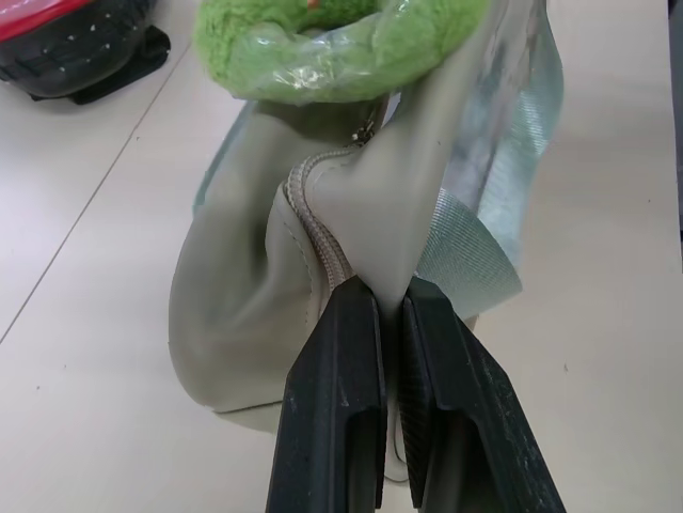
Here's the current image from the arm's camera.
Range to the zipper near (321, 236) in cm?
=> 9.7
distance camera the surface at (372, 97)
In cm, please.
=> 10.3
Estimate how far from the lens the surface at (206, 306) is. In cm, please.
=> 10.7
